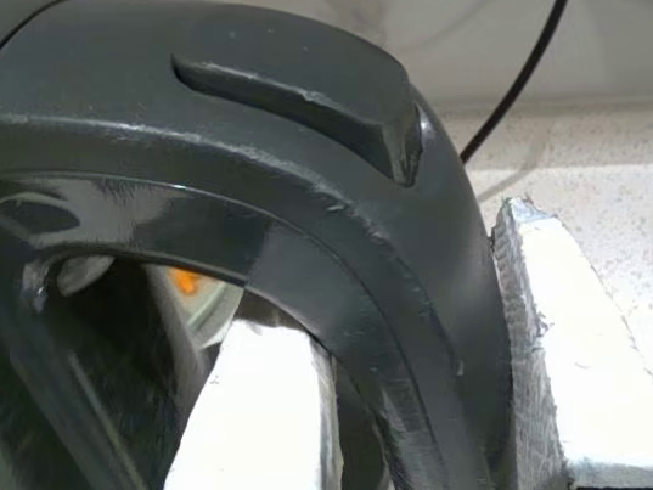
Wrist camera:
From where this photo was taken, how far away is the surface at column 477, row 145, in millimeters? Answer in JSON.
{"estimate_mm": 512}
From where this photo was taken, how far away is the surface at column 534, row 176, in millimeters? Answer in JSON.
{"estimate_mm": 525}
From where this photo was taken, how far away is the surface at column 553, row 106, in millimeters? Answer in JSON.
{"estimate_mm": 508}
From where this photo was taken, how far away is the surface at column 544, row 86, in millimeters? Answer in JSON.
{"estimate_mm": 499}
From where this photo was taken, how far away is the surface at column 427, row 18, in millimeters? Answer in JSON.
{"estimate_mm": 468}
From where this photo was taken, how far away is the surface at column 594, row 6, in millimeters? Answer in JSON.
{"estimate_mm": 463}
